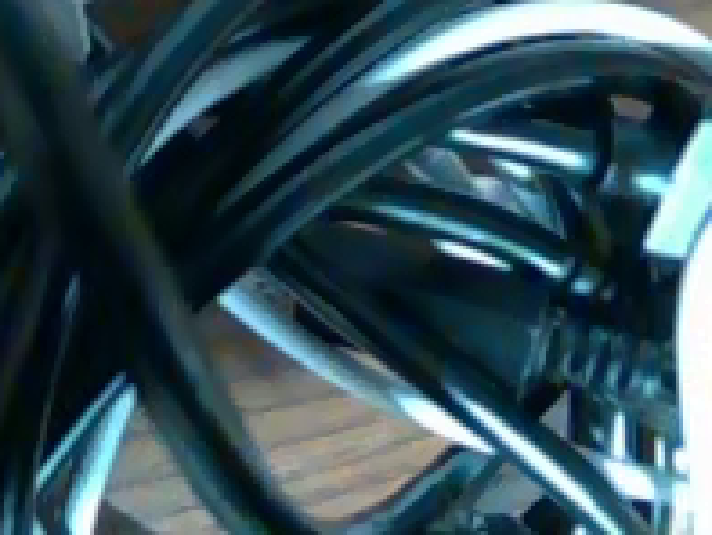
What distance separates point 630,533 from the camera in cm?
11.2

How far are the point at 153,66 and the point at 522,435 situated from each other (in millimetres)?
45

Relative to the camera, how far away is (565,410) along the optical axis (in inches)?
4.80

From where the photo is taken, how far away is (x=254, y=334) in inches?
4.43

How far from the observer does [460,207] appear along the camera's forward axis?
0.337 feet

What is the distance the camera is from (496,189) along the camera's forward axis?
111 mm

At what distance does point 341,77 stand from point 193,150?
0.043ft

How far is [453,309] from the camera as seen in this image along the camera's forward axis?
10.6cm

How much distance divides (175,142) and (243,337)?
27 millimetres

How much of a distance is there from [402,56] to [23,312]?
0.121ft

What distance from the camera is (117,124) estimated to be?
85 mm

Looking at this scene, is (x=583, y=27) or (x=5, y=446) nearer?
(x=5, y=446)

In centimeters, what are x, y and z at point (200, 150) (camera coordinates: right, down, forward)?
(-1.2, -0.9, 9.1)

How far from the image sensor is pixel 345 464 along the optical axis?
12.5 centimetres

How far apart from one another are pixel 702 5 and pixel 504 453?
67 millimetres

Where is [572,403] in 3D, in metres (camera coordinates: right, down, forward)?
(0.020, 0.013, 0.121)

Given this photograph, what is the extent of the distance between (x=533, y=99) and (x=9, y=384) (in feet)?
0.166

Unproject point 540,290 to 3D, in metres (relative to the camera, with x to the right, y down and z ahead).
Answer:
(0.016, 0.002, 0.108)

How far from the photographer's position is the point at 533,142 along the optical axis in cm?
10.4
